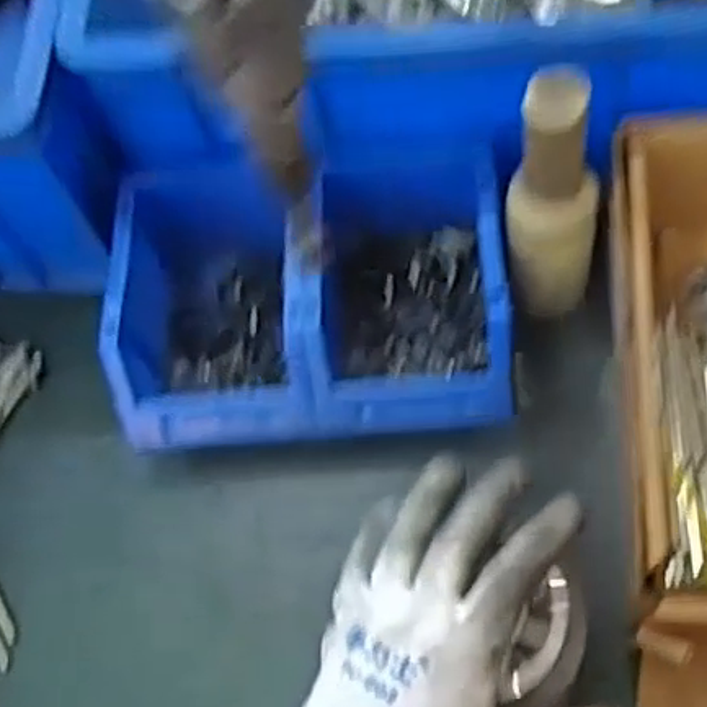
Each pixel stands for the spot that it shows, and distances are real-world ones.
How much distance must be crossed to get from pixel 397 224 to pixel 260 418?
14.9 centimetres

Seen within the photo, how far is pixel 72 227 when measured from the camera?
562 millimetres

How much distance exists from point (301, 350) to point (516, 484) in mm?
152

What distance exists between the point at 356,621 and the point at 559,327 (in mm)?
259

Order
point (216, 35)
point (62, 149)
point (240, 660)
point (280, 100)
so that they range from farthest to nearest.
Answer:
point (62, 149)
point (240, 660)
point (280, 100)
point (216, 35)

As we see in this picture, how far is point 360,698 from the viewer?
35.6 centimetres

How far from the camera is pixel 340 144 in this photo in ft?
1.828

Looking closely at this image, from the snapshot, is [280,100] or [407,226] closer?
[280,100]

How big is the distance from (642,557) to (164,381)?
1.016 feet

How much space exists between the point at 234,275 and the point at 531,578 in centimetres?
31.1

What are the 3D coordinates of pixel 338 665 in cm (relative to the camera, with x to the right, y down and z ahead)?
(-0.6, 12.8, 37.5)

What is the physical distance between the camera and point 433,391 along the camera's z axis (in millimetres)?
509

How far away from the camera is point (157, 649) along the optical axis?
1.617ft

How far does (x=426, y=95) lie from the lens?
56.0 cm

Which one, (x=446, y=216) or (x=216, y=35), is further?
(x=446, y=216)

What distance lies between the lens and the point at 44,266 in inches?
23.63

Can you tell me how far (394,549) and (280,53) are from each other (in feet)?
0.668

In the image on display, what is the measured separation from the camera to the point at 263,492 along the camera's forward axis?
54.5 centimetres

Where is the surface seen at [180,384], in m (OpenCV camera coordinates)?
(-0.101, 0.021, 0.577)

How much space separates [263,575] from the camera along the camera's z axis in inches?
20.18

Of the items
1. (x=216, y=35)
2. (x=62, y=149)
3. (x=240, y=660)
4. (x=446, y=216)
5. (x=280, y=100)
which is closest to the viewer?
(x=216, y=35)

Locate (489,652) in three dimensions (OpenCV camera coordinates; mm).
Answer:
(53, 118, 353)

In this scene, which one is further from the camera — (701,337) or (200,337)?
(200,337)
